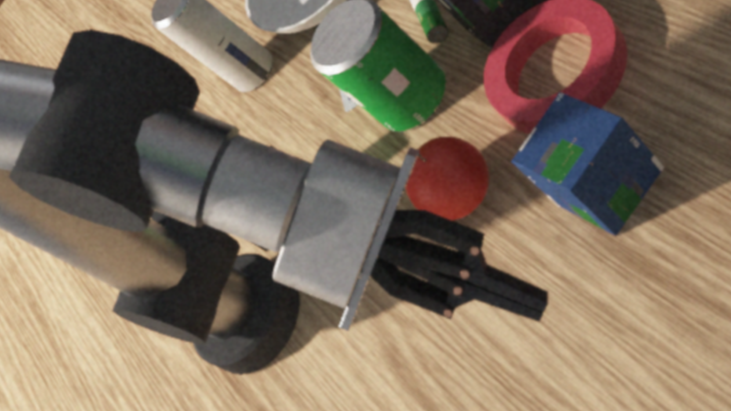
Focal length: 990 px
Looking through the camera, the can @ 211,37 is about 0.995 m away.
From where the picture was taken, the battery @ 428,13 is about 0.918 m away.
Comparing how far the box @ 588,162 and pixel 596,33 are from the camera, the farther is pixel 596,33.
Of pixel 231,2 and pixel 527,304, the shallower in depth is pixel 527,304.
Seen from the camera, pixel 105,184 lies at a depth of 0.529 m.
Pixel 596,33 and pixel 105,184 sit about 0.427 m from each other.
